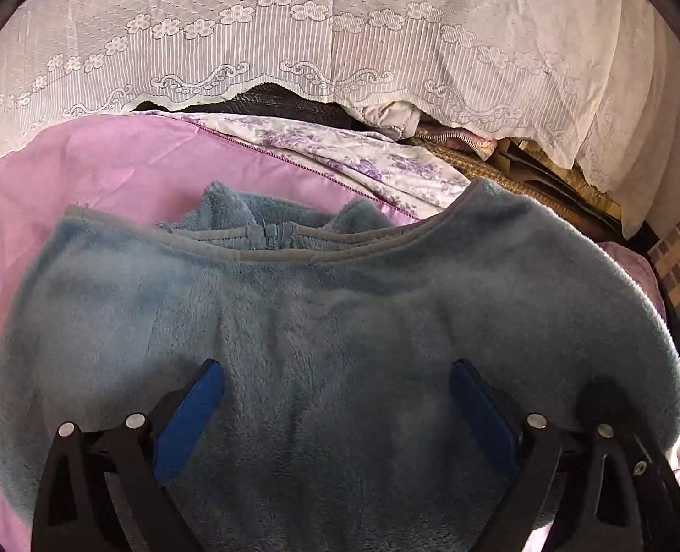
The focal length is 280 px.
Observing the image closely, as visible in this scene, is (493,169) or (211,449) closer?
(211,449)

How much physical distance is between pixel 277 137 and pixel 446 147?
29.8 cm

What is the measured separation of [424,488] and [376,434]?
3.3 cm

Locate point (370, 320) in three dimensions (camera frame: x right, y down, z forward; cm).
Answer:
(1.5, 2.2, 13.9)

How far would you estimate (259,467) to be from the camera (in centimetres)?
8.9

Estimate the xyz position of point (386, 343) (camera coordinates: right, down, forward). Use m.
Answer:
(0.022, 0.032, 0.131)

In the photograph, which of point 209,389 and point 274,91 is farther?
point 274,91

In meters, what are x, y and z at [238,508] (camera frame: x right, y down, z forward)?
(-0.038, 0.088, 0.075)

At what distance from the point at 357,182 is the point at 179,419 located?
0.268 meters

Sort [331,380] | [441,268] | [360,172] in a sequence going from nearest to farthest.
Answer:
[331,380], [441,268], [360,172]

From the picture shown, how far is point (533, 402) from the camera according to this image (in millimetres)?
86

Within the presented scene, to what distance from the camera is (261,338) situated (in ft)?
0.429

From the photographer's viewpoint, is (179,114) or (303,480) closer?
(303,480)

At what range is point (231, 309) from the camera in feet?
0.450

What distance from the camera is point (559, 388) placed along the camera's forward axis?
82 millimetres

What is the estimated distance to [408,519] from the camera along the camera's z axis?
78mm

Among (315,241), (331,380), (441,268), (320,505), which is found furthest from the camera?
(315,241)

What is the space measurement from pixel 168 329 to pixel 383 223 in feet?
0.555

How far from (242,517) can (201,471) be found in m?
0.024

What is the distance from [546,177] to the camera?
16.50 inches

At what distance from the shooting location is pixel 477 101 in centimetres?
34.0

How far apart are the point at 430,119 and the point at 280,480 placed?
1.641 ft

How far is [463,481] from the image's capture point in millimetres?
83
